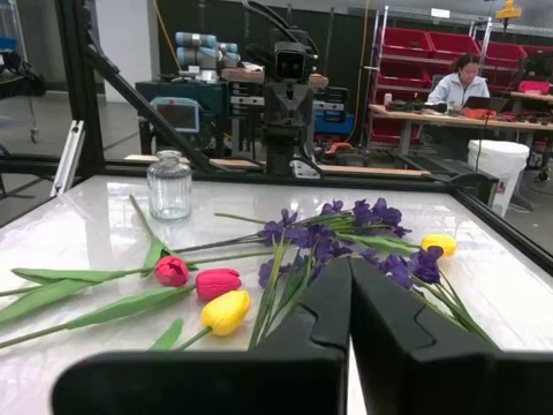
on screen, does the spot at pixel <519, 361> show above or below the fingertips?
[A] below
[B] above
A

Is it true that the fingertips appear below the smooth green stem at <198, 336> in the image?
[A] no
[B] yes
A

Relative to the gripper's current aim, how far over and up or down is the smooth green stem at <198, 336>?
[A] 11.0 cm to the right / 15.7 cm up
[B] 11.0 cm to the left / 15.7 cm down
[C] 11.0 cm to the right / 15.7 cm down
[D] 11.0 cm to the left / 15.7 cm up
B

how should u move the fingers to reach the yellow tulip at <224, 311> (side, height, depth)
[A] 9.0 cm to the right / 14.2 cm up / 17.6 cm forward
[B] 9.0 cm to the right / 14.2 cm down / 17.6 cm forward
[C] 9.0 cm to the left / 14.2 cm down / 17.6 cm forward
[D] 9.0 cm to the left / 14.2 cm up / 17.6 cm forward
C

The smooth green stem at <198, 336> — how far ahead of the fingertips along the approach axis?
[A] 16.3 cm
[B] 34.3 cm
A

